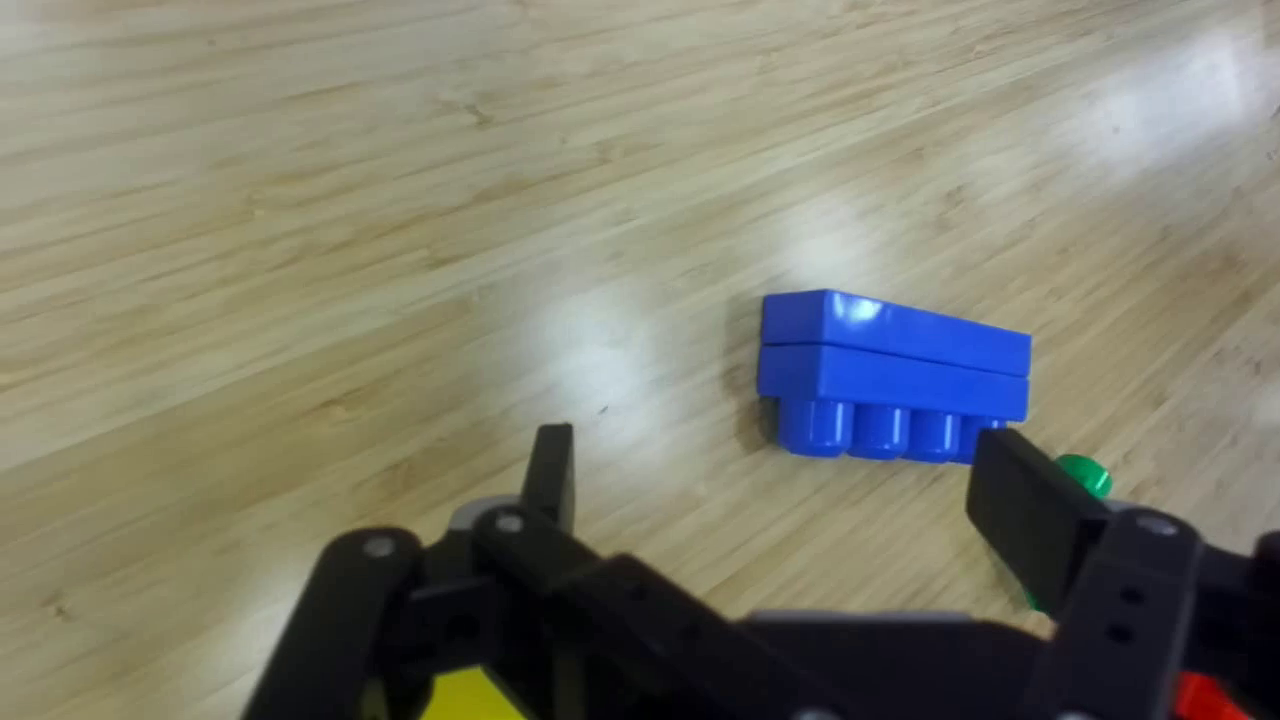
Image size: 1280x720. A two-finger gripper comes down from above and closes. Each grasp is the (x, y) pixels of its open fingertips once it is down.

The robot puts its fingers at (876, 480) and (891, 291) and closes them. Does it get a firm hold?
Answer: Yes

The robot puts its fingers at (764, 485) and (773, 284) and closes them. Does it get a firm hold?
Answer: No

